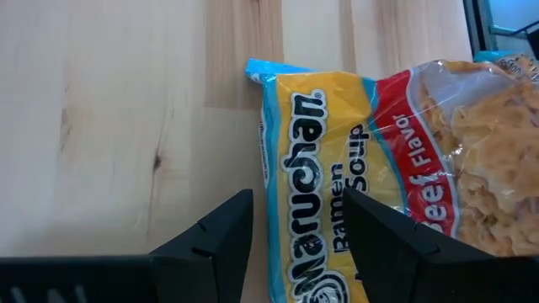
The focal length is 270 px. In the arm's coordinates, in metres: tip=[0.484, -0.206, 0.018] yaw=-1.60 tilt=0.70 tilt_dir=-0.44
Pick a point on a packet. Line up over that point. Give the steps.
Packet: pixel (419, 137)
Where the gripper would land: (297, 201)
Offset right in the picture: about 0.045 m
Offset up in the picture: about 0.025 m
Picture right, in the arm's axes = (cos(yaw), sin(yaw)) = (cos(-1.60), sin(-1.60)) = (-0.029, -1.000)
Picture up, in the arm's axes = (-sin(yaw), cos(yaw)) = (1.000, -0.029)
Move = offset right * picture right + offset up * picture up = 0.045 * (-0.029, -1.000) + 0.025 * (1.000, -0.029) = (0.024, -0.046) m
New position = tip + move = (0.484, -0.206) + (0.024, -0.046) = (0.508, -0.252) m
Length of the move = sqrt(0.024^2 + (-0.046)^2) = 0.052 m
Already lined up (within 0.02 m)? 0.052 >= 0.02, so no
